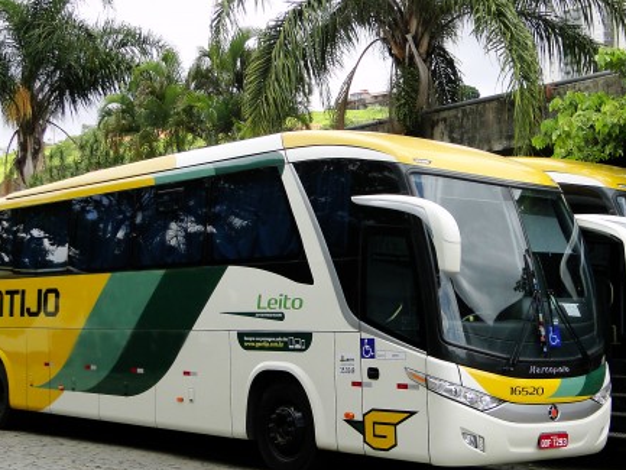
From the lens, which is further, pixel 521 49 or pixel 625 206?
pixel 521 49

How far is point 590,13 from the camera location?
1923cm

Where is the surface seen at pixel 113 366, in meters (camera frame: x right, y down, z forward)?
(-2.42, 1.60, 13.71)

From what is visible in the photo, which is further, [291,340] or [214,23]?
[214,23]

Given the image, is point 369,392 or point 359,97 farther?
point 359,97

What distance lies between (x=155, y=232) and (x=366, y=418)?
4108 mm

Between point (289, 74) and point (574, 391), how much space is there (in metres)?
9.41

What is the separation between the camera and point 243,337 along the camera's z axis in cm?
1160

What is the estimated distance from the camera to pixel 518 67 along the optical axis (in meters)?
16.6

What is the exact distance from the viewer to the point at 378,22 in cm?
1921

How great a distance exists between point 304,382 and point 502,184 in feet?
8.72

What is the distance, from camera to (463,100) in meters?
20.8

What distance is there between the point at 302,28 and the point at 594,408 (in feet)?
32.5

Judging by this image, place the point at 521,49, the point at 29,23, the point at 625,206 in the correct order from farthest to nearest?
1. the point at 29,23
2. the point at 521,49
3. the point at 625,206

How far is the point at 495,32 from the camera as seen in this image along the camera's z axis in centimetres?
1698

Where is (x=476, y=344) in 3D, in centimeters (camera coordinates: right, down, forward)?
(138, 93, 947)

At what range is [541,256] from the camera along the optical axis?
10169mm

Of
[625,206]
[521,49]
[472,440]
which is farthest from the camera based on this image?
[521,49]

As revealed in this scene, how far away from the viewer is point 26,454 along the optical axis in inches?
517

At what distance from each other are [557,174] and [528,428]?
157 inches

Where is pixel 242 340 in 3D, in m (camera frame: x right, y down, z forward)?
(-0.73, 1.09, 11.63)

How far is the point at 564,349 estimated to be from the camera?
995 centimetres

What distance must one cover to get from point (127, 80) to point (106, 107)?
4.34 ft
